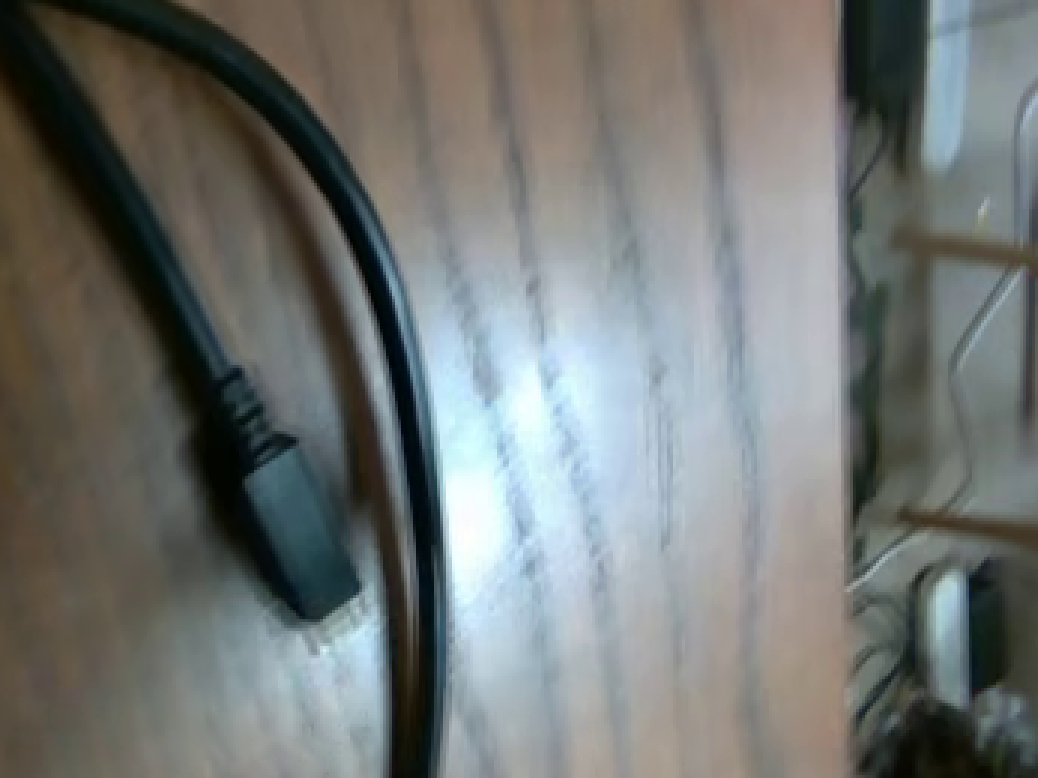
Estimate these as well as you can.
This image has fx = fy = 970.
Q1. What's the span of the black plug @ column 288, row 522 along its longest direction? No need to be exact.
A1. approx. 3 cm

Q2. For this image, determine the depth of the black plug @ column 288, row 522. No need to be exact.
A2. approx. 11 cm

